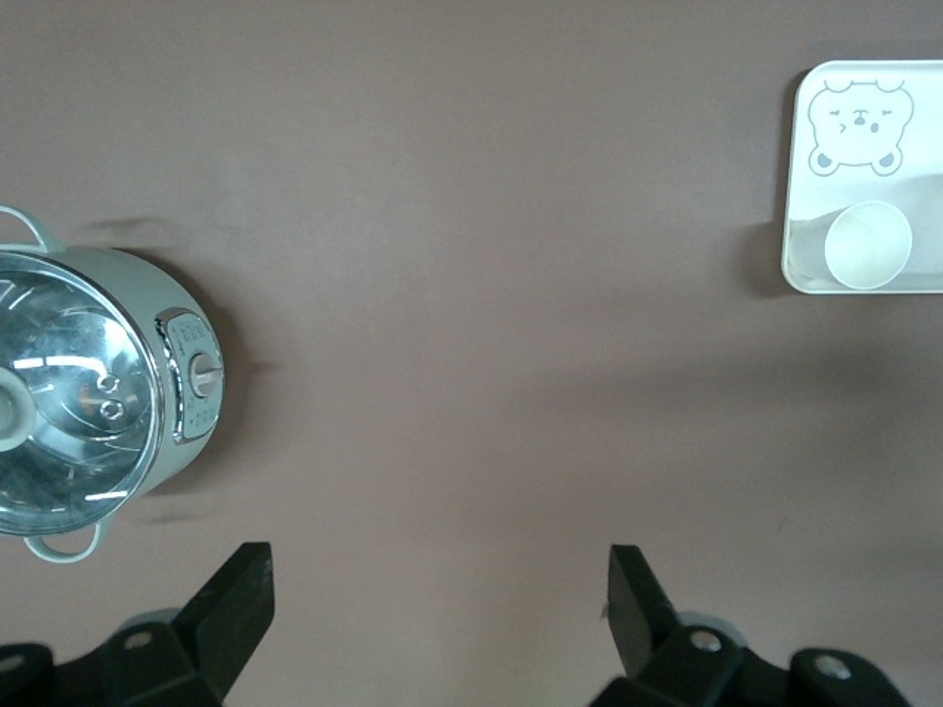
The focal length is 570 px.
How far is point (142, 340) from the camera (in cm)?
46.4
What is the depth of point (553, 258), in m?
0.582
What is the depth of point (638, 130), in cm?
56.1
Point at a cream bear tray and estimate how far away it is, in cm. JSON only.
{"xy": [865, 161], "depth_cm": 56.4}
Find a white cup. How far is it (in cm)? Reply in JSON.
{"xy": [856, 246], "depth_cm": 50.8}
